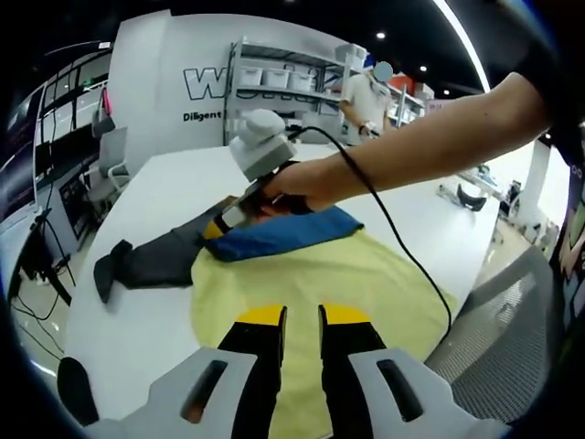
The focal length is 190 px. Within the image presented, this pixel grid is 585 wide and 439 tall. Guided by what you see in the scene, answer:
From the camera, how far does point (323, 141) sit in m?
2.384

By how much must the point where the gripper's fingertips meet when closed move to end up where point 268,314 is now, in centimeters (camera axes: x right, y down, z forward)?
(-1.3, 0.0, -3.0)

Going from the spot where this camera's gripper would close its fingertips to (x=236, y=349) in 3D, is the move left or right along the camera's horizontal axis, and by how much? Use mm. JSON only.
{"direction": "left", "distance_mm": 22}

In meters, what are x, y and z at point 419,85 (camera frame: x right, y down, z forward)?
(3.201, -3.500, 3.420)

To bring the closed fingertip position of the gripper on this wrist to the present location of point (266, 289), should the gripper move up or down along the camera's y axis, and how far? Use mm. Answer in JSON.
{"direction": "down", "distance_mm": 41}

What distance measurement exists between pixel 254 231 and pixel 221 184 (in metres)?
0.261

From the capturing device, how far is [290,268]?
0.274m

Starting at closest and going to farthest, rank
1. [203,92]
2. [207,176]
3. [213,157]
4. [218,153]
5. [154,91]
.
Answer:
[207,176]
[213,157]
[218,153]
[154,91]
[203,92]

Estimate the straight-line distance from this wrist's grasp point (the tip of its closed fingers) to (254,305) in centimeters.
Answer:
11.5

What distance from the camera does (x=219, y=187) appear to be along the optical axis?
50.2 centimetres

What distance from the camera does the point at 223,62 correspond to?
1.830 meters

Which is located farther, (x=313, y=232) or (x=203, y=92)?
(x=203, y=92)

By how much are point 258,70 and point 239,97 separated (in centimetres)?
63.2

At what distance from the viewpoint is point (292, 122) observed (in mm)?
2464

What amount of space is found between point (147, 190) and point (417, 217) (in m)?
0.800

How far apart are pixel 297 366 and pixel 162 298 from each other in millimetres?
187

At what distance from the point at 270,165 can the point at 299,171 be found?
1.40 inches

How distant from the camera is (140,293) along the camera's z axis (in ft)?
0.618

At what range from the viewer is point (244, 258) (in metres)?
0.277

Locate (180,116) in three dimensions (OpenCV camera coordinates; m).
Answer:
(-1.522, -1.335, 1.938)

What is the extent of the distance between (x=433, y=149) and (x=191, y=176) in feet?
2.137

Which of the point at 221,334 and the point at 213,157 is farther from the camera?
the point at 213,157

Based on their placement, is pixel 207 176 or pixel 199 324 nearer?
pixel 199 324

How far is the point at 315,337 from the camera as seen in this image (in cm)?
18.5

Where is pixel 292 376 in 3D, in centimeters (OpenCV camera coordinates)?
(-0.5, 15.3, 14.3)

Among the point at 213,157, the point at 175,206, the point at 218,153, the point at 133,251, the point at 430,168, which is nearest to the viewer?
the point at 430,168

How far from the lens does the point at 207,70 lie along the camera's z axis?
1.797 meters
